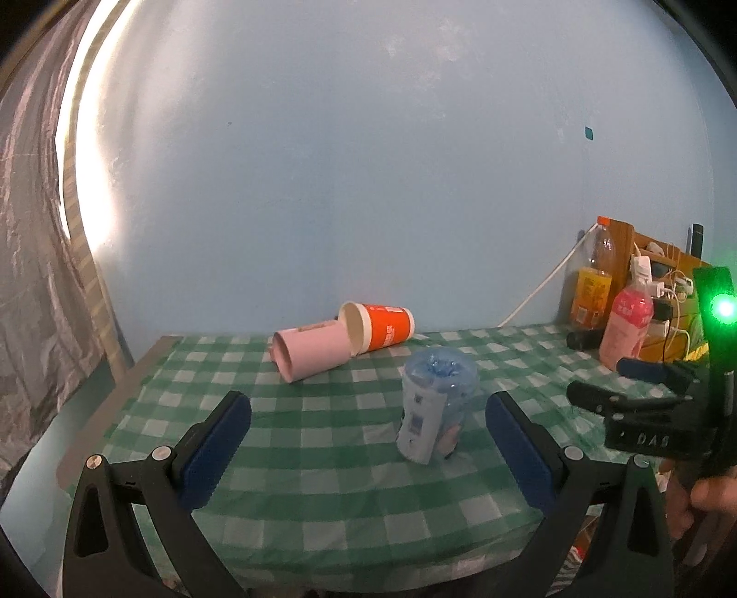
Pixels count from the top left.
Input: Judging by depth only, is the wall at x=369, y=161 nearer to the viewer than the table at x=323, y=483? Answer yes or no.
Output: no
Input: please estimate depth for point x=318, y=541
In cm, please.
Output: The camera is 17.4 cm from point x=318, y=541.
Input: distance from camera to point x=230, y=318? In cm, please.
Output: It's 49.6 cm away.
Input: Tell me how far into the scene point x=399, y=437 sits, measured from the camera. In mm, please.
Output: Looks like 270 mm.
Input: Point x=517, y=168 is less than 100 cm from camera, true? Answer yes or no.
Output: yes
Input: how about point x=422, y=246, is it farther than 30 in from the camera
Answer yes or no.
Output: no
